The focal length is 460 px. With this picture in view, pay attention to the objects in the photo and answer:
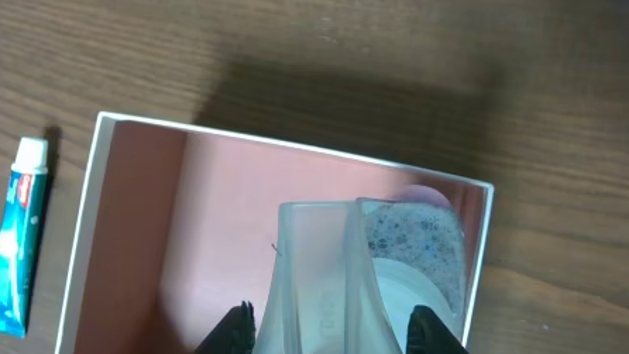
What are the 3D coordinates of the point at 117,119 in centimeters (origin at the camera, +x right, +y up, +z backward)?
(-9.6, 2.8, -22.8)

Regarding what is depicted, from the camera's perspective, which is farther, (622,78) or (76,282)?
(622,78)

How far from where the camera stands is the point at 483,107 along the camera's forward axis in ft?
0.911

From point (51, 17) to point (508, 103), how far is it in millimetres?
326

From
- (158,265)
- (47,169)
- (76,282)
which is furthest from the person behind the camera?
(47,169)

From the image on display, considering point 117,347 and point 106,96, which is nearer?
point 117,347

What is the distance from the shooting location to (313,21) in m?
0.300

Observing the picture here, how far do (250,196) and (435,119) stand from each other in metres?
0.130

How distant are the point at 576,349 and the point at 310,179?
0.190 m

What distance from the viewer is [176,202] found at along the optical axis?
31.7 centimetres

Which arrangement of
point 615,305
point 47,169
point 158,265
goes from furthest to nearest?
1. point 47,169
2. point 158,265
3. point 615,305

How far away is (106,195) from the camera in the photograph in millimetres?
238

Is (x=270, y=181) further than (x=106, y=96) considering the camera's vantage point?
No

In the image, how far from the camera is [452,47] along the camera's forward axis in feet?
0.925

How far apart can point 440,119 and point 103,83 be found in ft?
0.773

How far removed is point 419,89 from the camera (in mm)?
286

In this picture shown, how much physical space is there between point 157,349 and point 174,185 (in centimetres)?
11.4

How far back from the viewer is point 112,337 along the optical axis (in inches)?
10.78

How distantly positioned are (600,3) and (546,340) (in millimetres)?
205

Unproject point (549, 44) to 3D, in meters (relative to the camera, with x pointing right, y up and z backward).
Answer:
(0.142, 0.080, -0.270)

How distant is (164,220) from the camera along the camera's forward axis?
30.8cm

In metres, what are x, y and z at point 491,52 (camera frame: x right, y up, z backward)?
(0.109, 0.076, -0.277)

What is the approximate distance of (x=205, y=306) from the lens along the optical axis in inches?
12.29
